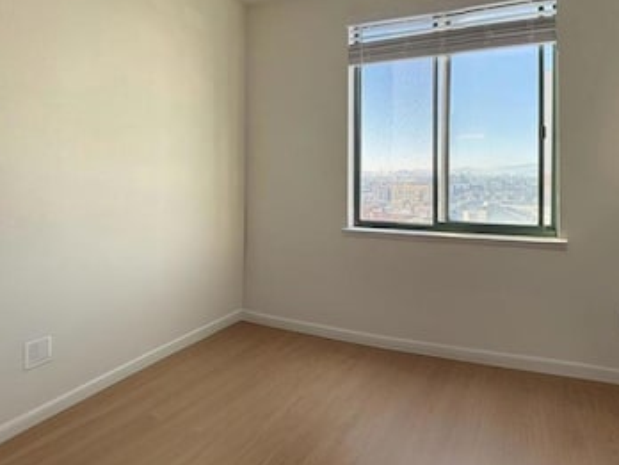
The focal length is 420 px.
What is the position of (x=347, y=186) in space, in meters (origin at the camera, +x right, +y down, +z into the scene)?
(0.33, -0.36, 3.28)

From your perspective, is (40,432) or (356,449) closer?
(356,449)

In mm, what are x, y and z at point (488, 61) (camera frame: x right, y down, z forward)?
(1228, -1167, 2697)

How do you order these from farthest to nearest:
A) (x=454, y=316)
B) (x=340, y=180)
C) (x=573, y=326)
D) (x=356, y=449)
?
(x=340, y=180)
(x=454, y=316)
(x=573, y=326)
(x=356, y=449)

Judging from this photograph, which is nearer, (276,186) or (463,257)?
(463,257)

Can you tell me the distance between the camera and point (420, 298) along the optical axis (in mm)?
2918

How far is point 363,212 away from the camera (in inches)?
130

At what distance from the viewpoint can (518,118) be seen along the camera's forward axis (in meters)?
2.58

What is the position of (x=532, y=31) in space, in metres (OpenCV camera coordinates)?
(1.42, -1.28, 2.44)

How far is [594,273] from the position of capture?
88.8 inches

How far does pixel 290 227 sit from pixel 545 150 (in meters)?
2.02

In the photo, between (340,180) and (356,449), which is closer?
(356,449)

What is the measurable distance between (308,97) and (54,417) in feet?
8.39

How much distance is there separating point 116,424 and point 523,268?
2417 mm

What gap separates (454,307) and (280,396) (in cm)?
125

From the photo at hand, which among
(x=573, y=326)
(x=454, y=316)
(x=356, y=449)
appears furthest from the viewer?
(x=454, y=316)

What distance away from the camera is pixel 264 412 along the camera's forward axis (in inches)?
92.3

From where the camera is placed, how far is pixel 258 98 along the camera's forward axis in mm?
3675

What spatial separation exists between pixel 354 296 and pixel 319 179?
96cm

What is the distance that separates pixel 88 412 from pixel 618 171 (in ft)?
10.5

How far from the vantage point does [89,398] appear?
2.68 m

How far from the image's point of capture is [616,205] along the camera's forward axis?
2175 millimetres

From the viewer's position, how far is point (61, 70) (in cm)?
251
